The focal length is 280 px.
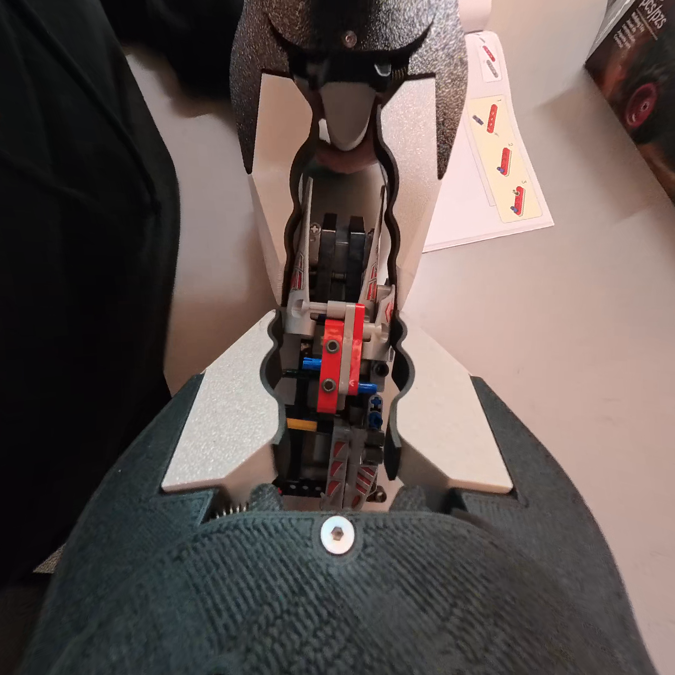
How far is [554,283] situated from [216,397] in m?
0.259

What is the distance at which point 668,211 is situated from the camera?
0.784 ft

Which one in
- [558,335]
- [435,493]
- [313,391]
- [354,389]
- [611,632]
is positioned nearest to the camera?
[611,632]

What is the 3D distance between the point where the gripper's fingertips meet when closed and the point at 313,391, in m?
0.045

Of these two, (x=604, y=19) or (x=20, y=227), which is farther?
(x=604, y=19)

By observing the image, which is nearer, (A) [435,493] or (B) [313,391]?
(A) [435,493]

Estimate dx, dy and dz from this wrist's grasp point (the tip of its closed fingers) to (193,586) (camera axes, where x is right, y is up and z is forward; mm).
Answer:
(-22, -53, -109)

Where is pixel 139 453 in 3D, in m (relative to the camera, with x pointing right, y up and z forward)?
(-0.047, -0.027, 0.067)

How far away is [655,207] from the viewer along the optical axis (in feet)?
0.784

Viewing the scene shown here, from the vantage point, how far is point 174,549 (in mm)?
47

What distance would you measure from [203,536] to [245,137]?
0.493 feet

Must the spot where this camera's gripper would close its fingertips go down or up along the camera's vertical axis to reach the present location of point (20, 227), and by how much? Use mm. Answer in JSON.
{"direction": "up", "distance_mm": 31}

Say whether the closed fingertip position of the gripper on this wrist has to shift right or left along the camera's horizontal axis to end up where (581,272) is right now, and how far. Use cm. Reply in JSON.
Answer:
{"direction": "right", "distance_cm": 19.6}

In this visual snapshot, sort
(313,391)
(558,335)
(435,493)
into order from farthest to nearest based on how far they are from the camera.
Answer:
(558,335) → (313,391) → (435,493)

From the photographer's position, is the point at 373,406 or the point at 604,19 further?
the point at 604,19

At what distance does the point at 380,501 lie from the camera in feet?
0.514

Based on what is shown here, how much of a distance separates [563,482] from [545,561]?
0.063 ft

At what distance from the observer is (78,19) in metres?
0.142

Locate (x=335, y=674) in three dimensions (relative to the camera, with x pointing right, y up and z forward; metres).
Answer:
(0.000, -0.043, 0.036)

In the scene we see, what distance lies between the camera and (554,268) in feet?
0.746

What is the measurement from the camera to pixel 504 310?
0.220 m

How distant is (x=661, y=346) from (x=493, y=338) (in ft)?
0.437

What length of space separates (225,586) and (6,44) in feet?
0.656

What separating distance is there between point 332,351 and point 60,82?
0.591 ft

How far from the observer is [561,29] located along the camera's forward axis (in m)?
0.264

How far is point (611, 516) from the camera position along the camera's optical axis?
199 mm

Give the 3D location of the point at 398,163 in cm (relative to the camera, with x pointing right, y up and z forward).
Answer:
(2.8, 8.0, 13.0)
